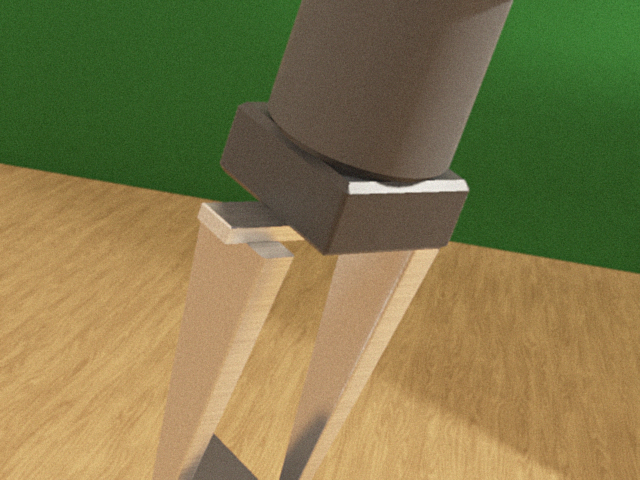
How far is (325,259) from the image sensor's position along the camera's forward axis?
3.014 metres

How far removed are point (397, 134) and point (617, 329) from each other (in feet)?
7.741

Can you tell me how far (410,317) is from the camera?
2671 mm

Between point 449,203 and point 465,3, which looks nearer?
point 465,3

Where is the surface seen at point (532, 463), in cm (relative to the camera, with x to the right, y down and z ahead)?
(24.9, 26.2, 201.8)

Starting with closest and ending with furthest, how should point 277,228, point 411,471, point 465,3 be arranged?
point 465,3, point 277,228, point 411,471

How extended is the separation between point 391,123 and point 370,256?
0.080 m

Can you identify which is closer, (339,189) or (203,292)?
(339,189)

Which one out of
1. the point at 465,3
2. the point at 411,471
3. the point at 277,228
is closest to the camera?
the point at 465,3

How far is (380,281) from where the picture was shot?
576 mm

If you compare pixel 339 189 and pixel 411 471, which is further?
pixel 411 471

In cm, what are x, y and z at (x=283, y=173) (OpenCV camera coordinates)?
(-1.1, -2.0, 53.0)

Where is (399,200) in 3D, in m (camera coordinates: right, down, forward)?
(0.024, -0.012, 0.526)

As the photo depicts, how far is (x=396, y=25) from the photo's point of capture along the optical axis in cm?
49.8

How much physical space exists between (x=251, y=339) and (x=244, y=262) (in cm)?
2.8

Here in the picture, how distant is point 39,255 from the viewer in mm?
2695

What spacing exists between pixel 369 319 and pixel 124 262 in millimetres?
2184

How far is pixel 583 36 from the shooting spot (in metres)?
3.282

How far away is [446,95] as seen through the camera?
0.513 m

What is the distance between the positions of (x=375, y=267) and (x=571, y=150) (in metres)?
2.789

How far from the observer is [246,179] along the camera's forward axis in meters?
0.544

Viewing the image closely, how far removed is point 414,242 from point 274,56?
2.838 meters

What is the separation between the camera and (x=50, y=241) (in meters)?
2.809
